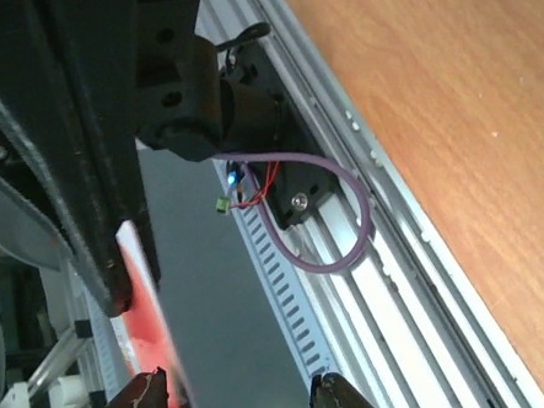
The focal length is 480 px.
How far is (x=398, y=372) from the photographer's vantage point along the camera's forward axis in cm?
34.7

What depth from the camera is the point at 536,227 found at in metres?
0.290

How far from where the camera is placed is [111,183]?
0.341 ft

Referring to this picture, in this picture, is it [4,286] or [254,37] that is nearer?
[254,37]

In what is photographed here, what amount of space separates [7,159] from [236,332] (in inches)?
14.53

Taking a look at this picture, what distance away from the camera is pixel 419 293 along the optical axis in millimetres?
344

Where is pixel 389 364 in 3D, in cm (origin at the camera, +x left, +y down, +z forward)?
(-8.5, 11.6, 35.0)

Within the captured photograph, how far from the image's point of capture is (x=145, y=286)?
101 millimetres

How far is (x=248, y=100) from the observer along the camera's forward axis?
40.4cm

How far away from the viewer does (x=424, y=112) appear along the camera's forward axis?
34.9cm

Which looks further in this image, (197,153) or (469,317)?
(197,153)

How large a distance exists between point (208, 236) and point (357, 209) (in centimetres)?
19.6

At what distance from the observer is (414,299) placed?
1.131ft

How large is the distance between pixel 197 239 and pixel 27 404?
23.07 inches

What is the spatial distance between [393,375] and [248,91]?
250mm

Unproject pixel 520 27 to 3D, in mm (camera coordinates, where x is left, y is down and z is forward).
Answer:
(-150, -107, 307)

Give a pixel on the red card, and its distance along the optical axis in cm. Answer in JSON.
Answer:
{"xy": [150, 344], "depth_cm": 10.4}

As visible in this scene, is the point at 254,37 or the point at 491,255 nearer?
the point at 491,255
